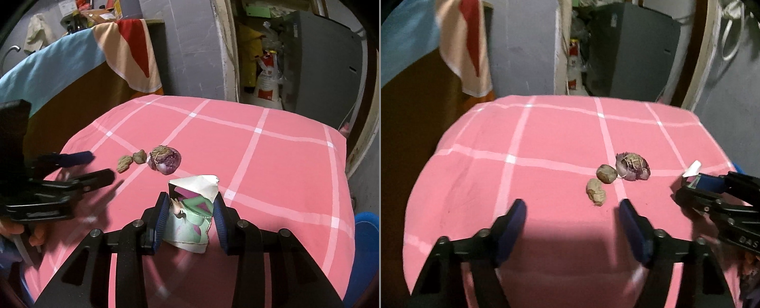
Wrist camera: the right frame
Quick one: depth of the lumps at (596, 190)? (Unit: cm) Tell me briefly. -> Somewhere near 13.0 centimetres.
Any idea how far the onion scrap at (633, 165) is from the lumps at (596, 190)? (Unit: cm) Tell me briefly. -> Around 4.8 centimetres, point to point.
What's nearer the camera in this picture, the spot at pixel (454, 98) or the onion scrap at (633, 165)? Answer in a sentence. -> The onion scrap at (633, 165) sits closer.
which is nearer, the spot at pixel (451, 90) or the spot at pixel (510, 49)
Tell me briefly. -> Should be the spot at pixel (451, 90).
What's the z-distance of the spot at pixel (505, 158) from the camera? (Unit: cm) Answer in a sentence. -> It's 14.2 centimetres away.
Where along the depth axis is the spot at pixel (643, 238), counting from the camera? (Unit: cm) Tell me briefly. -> Roughly 6.7 centimetres from the viewpoint.
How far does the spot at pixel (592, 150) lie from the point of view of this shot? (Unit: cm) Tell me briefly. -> About 17.4 centimetres from the camera.
